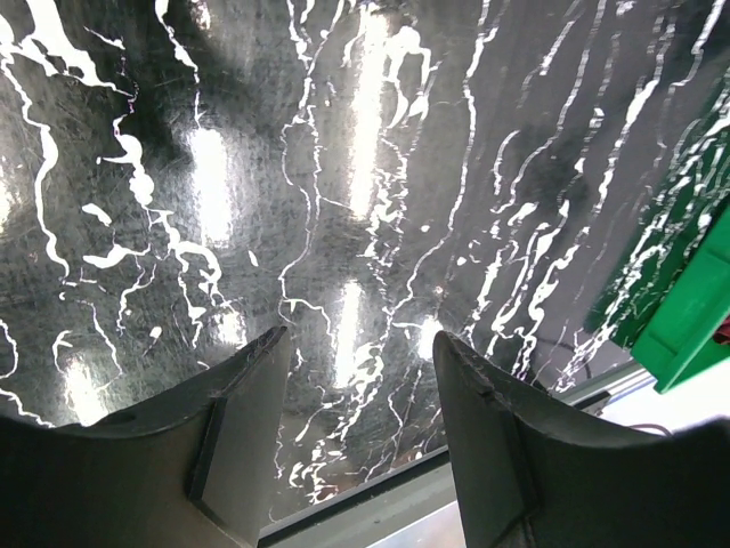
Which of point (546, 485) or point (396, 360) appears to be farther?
point (396, 360)

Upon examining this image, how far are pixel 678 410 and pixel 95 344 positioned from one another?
914 millimetres

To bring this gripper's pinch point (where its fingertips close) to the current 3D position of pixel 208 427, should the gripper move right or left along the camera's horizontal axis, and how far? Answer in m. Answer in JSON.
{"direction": "left", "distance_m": 0.025}

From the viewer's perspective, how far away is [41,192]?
0.158 metres

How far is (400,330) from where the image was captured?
1.025 ft

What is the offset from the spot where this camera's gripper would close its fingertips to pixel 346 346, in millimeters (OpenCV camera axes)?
(-12, 26, 145)

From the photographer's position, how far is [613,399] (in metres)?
0.668

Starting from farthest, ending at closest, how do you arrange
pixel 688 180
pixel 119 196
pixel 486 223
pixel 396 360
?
pixel 688 180, pixel 396 360, pixel 486 223, pixel 119 196

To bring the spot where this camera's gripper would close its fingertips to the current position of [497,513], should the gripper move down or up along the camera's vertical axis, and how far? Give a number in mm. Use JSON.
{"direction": "down", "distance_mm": 25}

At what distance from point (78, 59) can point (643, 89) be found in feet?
1.016

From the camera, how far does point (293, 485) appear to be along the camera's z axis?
0.372 metres

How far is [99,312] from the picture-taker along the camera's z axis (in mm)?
196

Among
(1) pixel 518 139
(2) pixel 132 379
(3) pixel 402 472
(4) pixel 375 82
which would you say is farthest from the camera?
(3) pixel 402 472

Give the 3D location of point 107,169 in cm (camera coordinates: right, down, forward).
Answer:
(-9.6, -4.0, 16.4)

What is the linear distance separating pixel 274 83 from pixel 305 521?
404mm

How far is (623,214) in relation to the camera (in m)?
0.365

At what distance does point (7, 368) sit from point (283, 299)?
4.94 inches

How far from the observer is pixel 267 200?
0.667ft

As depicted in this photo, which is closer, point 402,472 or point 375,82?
point 375,82

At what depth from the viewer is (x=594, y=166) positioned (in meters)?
0.306

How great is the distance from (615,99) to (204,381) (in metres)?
0.295

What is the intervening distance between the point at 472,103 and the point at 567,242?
0.565 ft

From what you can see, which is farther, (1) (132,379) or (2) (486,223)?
(2) (486,223)

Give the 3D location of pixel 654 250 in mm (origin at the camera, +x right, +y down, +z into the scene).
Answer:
(284, -27, 436)

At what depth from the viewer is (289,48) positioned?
16.9 cm

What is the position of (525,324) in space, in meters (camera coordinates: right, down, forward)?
(0.142, 0.042, 0.399)

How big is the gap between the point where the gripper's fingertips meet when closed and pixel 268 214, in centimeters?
8.8
